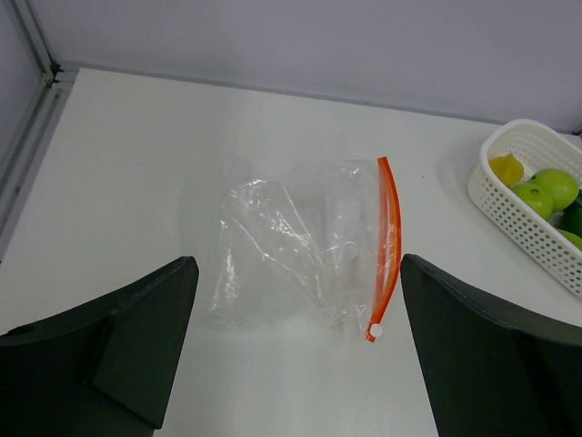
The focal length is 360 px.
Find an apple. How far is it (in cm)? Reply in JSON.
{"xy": [536, 198], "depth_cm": 58.2}
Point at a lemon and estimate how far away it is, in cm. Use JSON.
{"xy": [507, 168], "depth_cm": 64.9}
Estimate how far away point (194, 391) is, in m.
0.41
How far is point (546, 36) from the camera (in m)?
0.66
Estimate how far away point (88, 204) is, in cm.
50.2
